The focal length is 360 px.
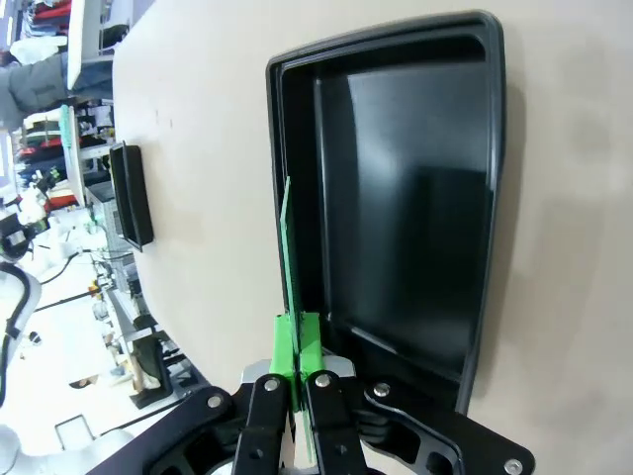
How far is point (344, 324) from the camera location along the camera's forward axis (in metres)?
0.241

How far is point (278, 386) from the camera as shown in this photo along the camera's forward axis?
0.100m

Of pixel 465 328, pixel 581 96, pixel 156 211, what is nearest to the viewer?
pixel 581 96

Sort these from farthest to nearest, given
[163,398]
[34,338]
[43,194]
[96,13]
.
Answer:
1. [163,398]
2. [34,338]
3. [43,194]
4. [96,13]

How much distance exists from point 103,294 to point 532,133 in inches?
105.54

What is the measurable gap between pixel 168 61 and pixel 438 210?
0.376 meters

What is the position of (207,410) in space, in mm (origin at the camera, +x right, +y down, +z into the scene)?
(-31, 47, 90)

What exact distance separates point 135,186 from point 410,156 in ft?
1.608

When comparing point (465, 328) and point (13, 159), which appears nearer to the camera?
point (465, 328)

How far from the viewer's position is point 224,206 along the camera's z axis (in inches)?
13.29

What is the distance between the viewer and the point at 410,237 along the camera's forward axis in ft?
0.607

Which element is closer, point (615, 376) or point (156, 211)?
point (615, 376)

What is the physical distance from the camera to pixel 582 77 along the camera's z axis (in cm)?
10.2

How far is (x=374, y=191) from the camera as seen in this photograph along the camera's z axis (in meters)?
0.196

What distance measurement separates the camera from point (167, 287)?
0.567m

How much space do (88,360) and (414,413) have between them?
8.063 feet

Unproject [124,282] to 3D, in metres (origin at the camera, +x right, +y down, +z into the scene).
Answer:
(-1.268, 0.246, 2.092)

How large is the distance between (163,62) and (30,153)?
3543 millimetres

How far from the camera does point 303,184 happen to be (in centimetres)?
21.7

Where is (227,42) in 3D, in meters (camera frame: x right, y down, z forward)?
(-0.078, -0.175, 0.269)

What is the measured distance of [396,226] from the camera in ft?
0.626

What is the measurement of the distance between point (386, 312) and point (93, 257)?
8.745 feet

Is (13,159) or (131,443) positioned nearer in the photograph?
(131,443)
